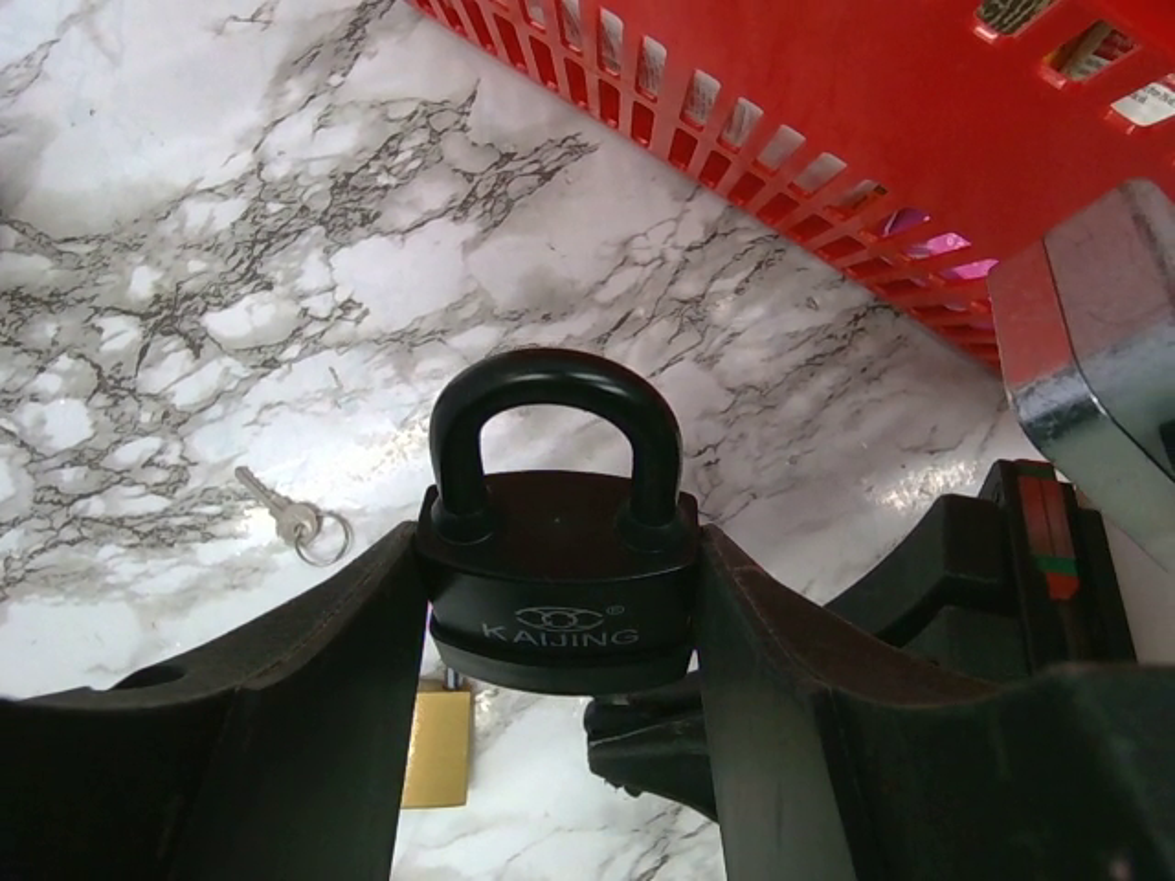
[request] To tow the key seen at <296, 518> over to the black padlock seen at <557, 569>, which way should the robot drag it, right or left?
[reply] Right
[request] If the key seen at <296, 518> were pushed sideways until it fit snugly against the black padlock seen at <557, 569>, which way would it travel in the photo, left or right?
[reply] Right
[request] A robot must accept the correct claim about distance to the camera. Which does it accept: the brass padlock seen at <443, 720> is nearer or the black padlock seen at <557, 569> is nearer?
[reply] The black padlock is nearer
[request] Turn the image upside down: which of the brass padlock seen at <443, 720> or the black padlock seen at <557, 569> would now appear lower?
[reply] The black padlock
